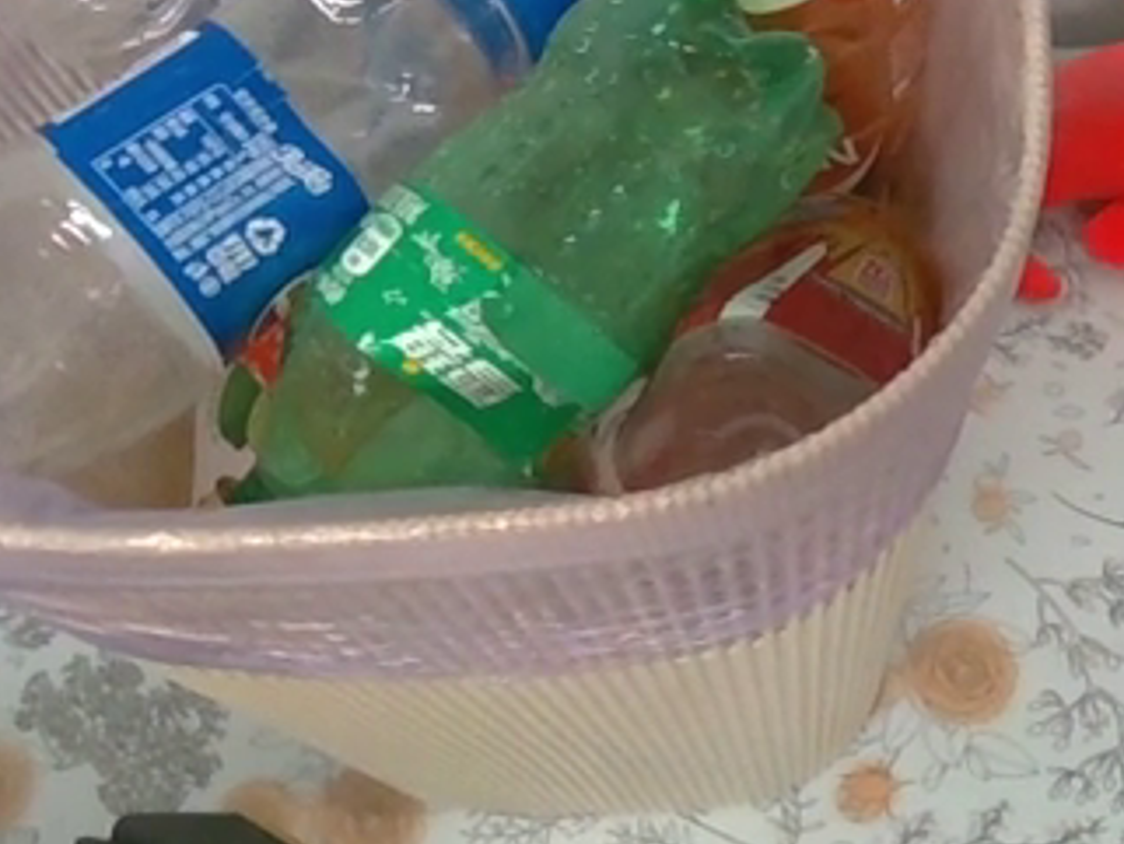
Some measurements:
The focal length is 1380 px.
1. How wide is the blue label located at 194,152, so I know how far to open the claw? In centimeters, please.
4.9
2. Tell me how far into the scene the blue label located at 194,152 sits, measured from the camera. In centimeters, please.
26.6
